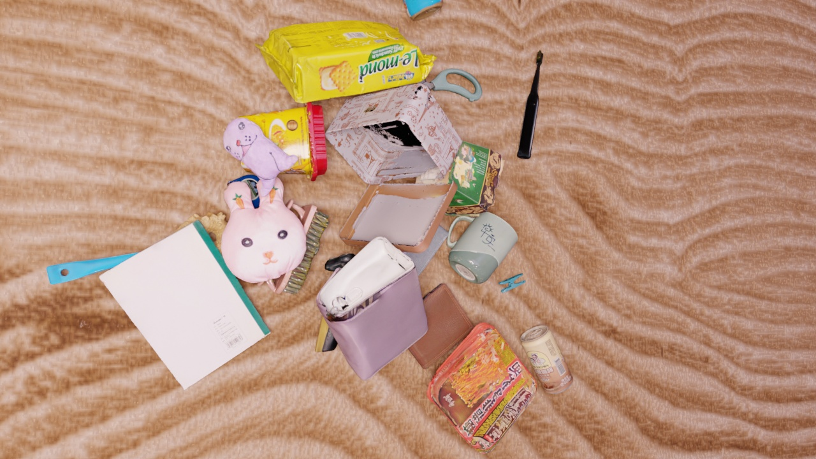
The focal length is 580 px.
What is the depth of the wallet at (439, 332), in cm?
101.3
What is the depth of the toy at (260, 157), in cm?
82.2
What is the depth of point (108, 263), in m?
0.810
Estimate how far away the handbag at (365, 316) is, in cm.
88.5
